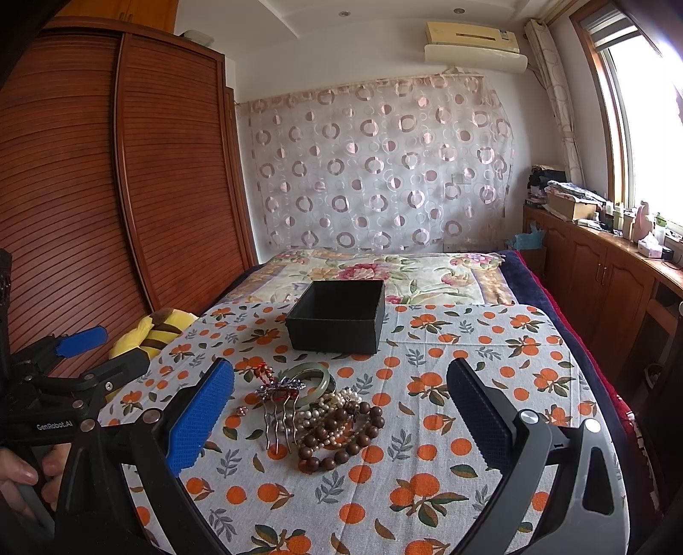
- how far between the metal hair comb at 279,410 and the orange-print cloth at 470,342
Measure in feet. Round it. Reply in plain English.
- The estimated distance from the orange-print cloth at 470,342 to the metal hair comb at 279,410 is 1 foot.
- How far would I have to move to get from the surface at 273,248 to the surface at 421,167 in a straight line, in feet? Round it. Reply in plain English.
- The surface at 421,167 lies at a distance from the surface at 273,248 of about 5 feet.
- how far away is the surface at 251,72 from the surface at 158,138
Measure in feet. Round it. Reply in plain English.
- Between the surface at 158,138 and the surface at 251,72, the distance is 6 feet.
- Compute the depth of the surface at 273,248 in camera coordinates. Measure in feet. Round it. Reply in plain English.
- Judging by eye, the surface at 273,248 is 8 feet from the camera.
- Which would the camera see as farther away: the surface at 421,167 or the orange-print cloth at 470,342? Reply in plain English.
- Seen from the camera, of the surface at 421,167 and the orange-print cloth at 470,342 the further one is the surface at 421,167.
- Find the depth of the metal hair comb at 279,410. Measure in feet. Round it. Reply in plain English.
- Seen from the camera, the metal hair comb at 279,410 lies at a depth of 1 foot.
